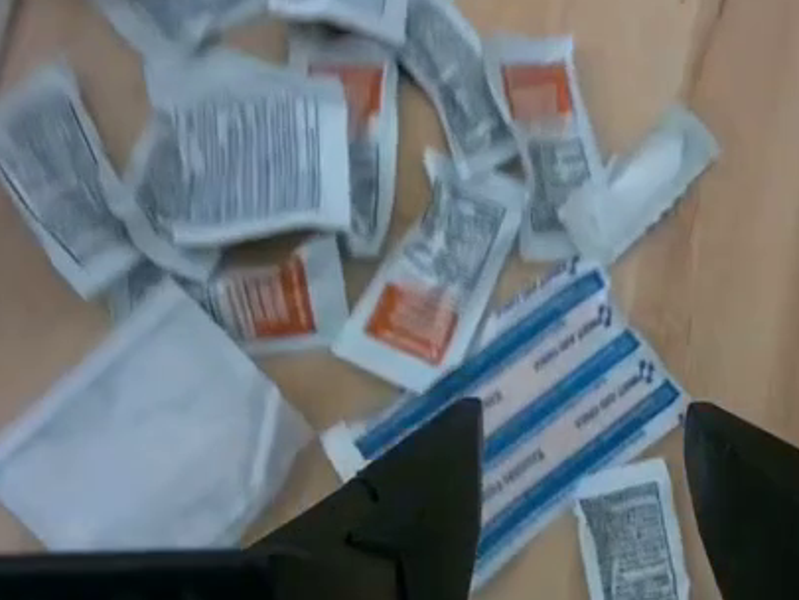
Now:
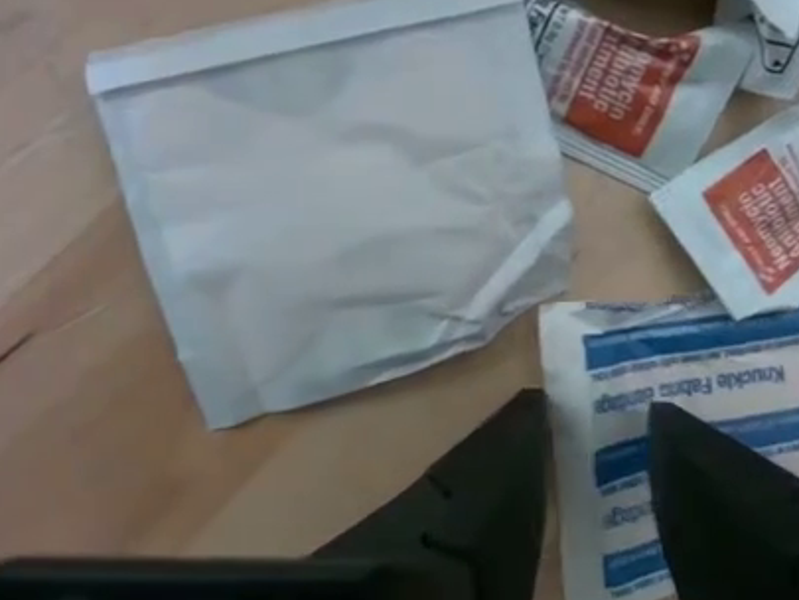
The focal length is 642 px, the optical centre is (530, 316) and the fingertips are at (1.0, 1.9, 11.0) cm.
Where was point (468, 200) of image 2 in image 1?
[217, 420]
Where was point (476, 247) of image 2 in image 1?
[238, 443]
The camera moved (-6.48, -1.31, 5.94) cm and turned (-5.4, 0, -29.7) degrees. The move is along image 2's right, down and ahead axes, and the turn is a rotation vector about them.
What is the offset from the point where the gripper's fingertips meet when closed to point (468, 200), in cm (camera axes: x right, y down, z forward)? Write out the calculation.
In image 1: (217, 420)
Lens distortion: small
Corrected for the turn = (217, 420) rotated by (5.4, 0, 29.7) degrees = (222, 193)
Parallax in x = 222 - 468 = -246 px
Pixels from centre = 222 - 530 = -308 px
Depth = (focal length * move right - pixels from centre * move ahead) / parallax = (642 * (-6.48) - (-308) * 5.94) / (-246) = (-4160.16 - (-1829.52)) / (-246) = -2330.64 / (-246) = 9.5 cm
Right of the camera = (x - centre x) * depth / focal length = (468 - 530) * 9.5 / 642 = -0.9 cm
Down from the camera = (y - centre y) * depth / focal length = (200 - 316) * 9.5 / 642 = -1.7 cm
Offset = (right, down, depth) - fingertips = (-0.9, -1.7, 9.5) - (1.0, 1.9, 11.0) = (-1.9, -3.6, -1.5) cm
Between the fingers? no
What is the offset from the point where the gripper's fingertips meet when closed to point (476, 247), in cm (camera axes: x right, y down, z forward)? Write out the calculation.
In image 1: (238, 443)
Lens distortion: small
Corrected for the turn = (238, 443) rotated by (5.4, 0, 29.7) degrees = (230, 224)
Parallax in x = 230 - 476 = -246 px
Pixels from centre = 230 - 530 = -300 px
Depth = (focal length * move right - pixels from centre * move ahead) / parallax = (642 * (-6.48) - (-300) * 5.94) / (-246) = (-4160.16 - (-1782)) / (-246) = -2378.16 / (-246) = 9.7 cm
Right of the camera = (x - centre x) * depth / focal length = (476 - 530) * 9.7 / 642 = -0.8 cm
Down from the camera = (y - centre y) * depth / focal length = (247 - 316) * 9.7 / 642 = -1.0 cm
Offset = (right, down, depth) - fingertips = (-0.8, -1.0, 9.7) - (1.0, 1.9, 11.0) = (-1.8, -2.9, -1.3) cm
Between the fingers? no
